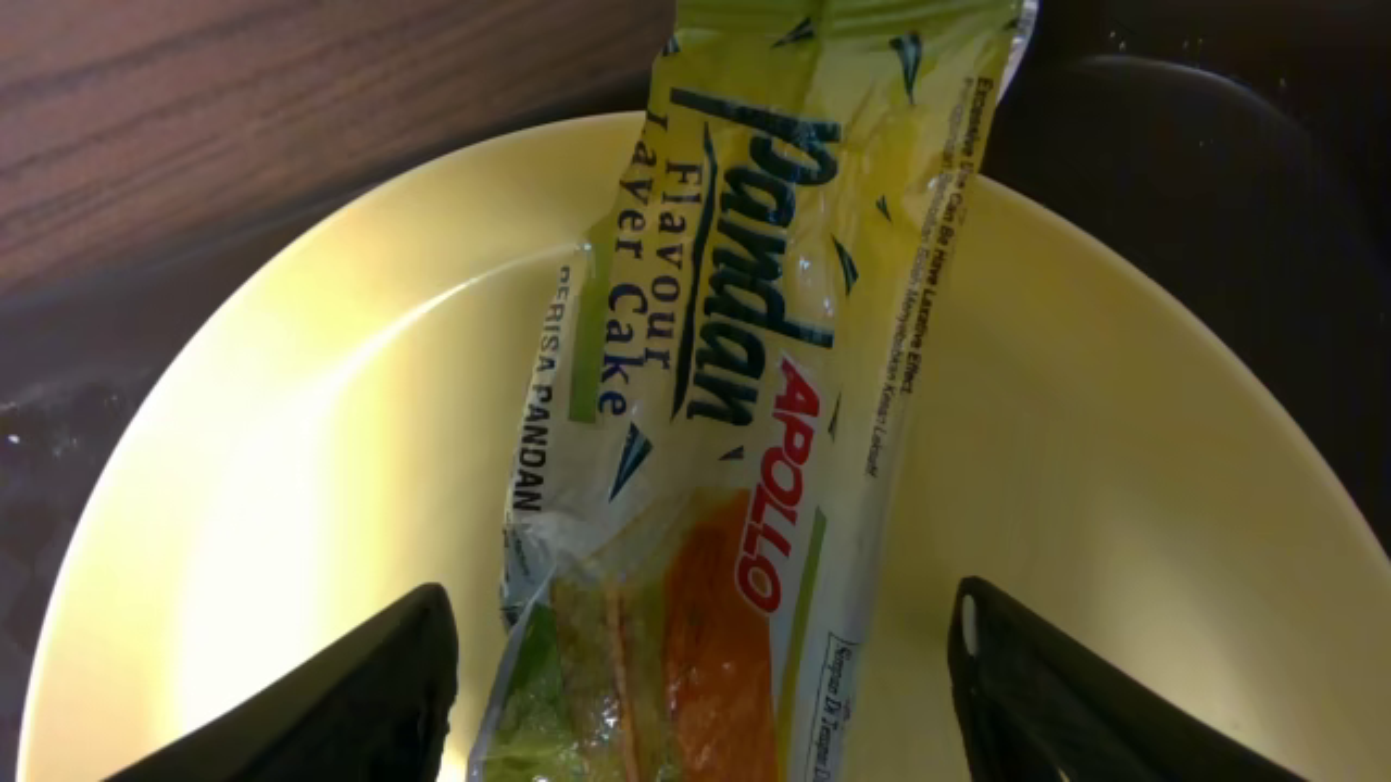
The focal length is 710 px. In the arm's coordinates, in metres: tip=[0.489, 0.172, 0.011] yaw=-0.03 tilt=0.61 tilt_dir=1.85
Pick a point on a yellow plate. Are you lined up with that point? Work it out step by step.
Yellow plate: pixel (1122, 487)
Where the gripper would land if lowered straight down: (687, 646)
Offset right in the picture: about 0.058 m
Offset up in the picture: about 0.022 m
Picture right, in the arm's axes = (cos(yaw), sin(yaw)) = (cos(-0.03), sin(-0.03)) = (1.000, -0.030)
Picture up, in the arm's axes = (-sin(yaw), cos(yaw)) = (0.030, 1.000)
Move = offset right * picture right + offset up * picture up = 0.058 * (1.000, -0.030) + 0.022 * (0.030, 1.000) = (0.059, 0.020) m
Goal = tip + move = (0.489, 0.172) + (0.059, 0.020) = (0.548, 0.192) m
Length of the move = sqrt(0.059^2 + 0.020^2) = 0.062 m
Lined up (within 0.02 m)? 0.062 >= 0.02, so no
